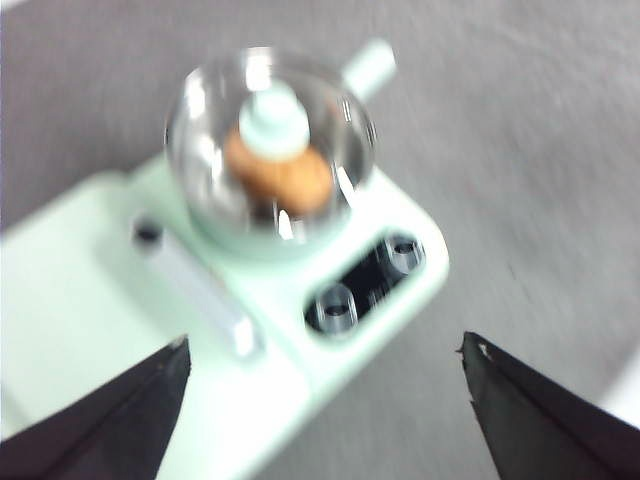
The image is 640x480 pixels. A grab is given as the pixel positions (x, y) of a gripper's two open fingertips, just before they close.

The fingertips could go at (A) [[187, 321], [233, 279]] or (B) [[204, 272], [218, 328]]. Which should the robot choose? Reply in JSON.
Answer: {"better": "A", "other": "too_narrow"}

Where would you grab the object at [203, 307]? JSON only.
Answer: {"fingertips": [[178, 315], [227, 271]]}

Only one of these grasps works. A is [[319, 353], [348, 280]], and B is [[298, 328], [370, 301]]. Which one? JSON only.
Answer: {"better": "B", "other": "slips"}

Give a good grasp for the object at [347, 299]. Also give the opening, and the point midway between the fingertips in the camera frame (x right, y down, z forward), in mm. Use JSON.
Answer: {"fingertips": [[295, 320], [371, 303]], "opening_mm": 67, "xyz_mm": [5, 60, 382]}

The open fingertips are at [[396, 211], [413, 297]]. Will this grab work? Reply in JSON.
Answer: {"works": true}

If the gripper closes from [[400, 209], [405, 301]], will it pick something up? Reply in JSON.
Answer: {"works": true}

